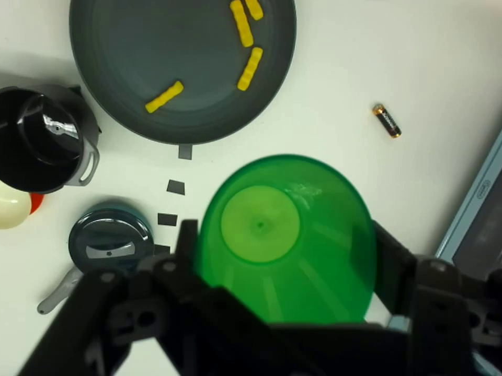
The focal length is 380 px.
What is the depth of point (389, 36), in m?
0.464
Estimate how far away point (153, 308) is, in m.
0.115
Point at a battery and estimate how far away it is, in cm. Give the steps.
Pixel: (381, 113)
Opposite edges: (375, 105), (398, 136)
Size in the image = √((398 − 375)² + (136 − 105)²) = 39 px
True size ≈ 5.2 cm
Depth = focal length × true size / size in the image = 380 × 5.2 / 39 = 50.7 cm
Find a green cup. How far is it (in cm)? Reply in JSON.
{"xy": [286, 244], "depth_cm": 18.7}
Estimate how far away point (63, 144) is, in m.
0.486
